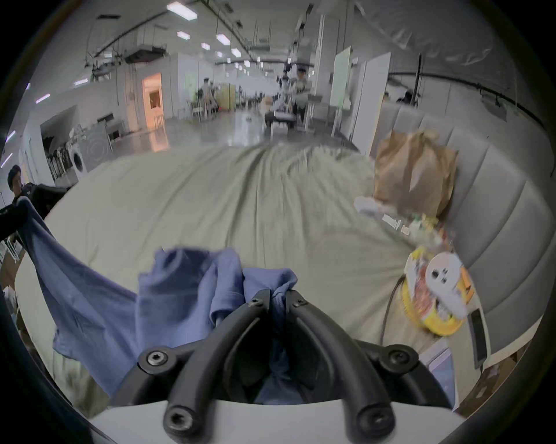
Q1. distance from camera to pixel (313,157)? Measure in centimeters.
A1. 68.3 centimeters

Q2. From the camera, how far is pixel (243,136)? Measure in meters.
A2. 2.864 meters

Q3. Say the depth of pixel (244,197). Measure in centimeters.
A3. 42.5 centimeters

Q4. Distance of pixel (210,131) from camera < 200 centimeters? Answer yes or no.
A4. No

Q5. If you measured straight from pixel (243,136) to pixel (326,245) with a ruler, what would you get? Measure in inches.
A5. 124.4 inches

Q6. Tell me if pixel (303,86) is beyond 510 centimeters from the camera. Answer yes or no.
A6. No

